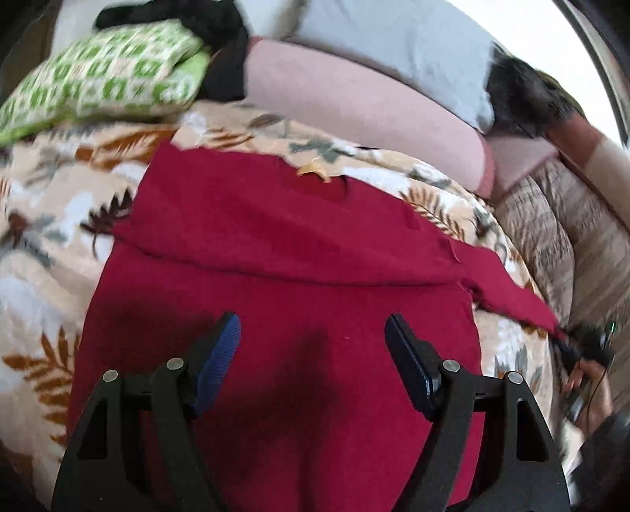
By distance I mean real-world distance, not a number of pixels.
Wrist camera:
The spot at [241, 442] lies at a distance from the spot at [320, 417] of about 51 mm.
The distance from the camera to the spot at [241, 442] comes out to 104 mm.
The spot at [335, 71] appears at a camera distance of 394 mm.
